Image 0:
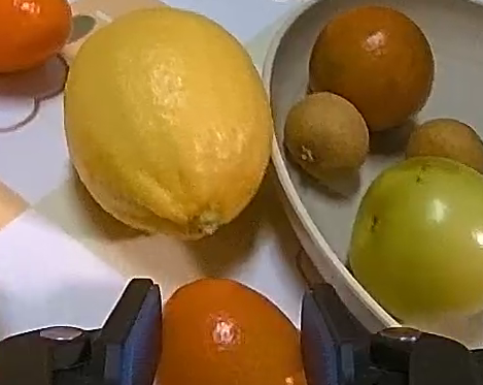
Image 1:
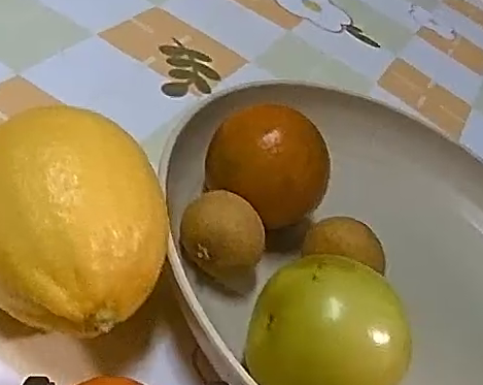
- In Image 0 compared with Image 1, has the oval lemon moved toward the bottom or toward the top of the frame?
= toward the top
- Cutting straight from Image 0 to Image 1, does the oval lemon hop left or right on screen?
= left
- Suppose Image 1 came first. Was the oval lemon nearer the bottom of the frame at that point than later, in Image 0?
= yes
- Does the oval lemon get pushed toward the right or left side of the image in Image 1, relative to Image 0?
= left
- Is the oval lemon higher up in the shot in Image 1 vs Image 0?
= no
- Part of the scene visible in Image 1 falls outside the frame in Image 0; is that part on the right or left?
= right
